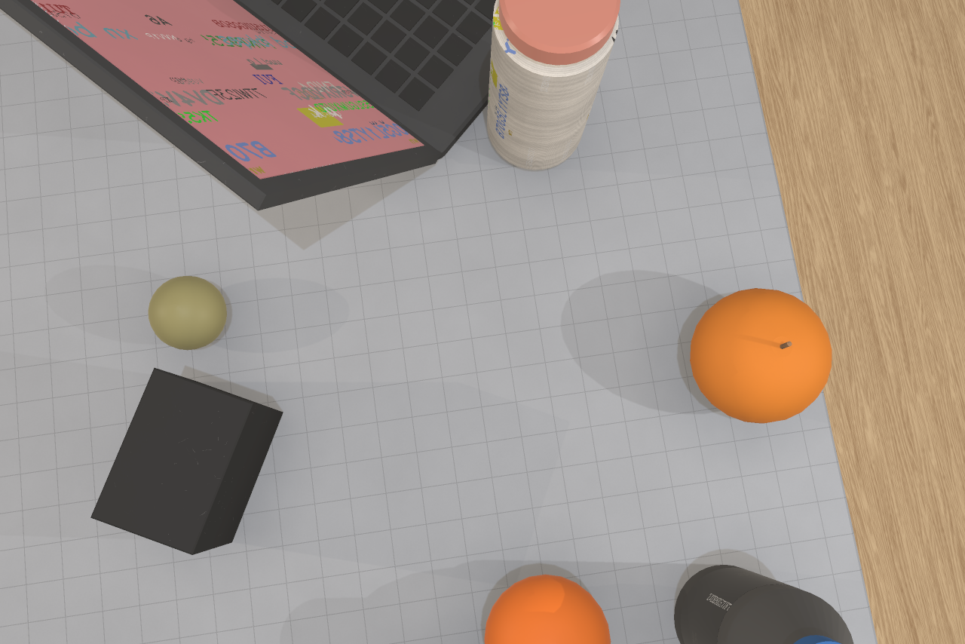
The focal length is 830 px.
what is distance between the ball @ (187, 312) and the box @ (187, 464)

9.0 centimeters

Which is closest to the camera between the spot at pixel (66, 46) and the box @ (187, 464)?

the spot at pixel (66, 46)

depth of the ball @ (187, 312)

46.1 centimeters

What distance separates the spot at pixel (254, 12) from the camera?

52.4 centimeters

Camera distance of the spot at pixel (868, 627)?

47.9 centimeters

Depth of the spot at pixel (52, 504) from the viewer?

48.2 centimeters

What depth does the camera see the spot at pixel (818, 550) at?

48.6 centimeters

